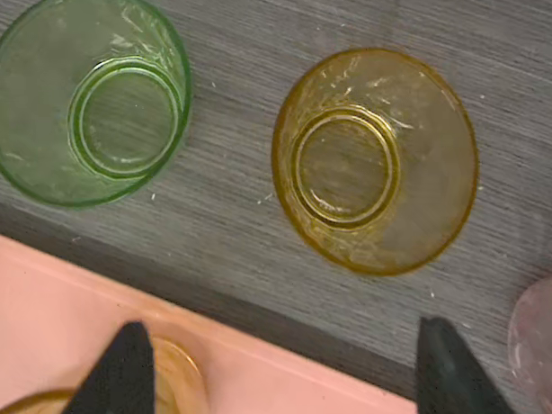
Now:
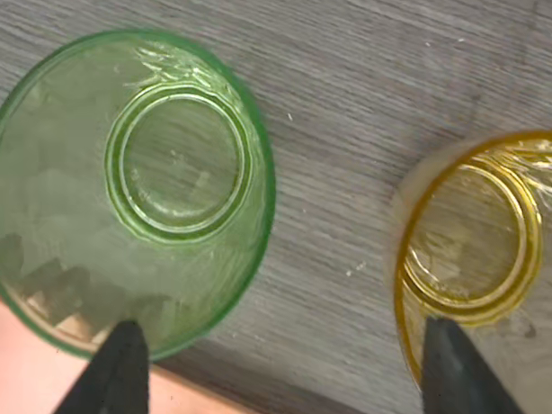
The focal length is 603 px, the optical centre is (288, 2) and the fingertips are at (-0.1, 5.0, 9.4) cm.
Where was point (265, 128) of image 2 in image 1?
[194, 92]
